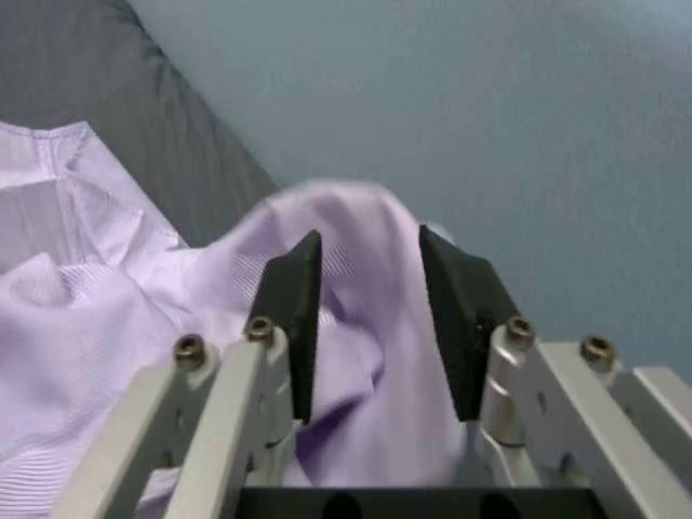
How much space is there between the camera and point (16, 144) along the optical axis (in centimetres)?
34.3

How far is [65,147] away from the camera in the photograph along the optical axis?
14.38 inches
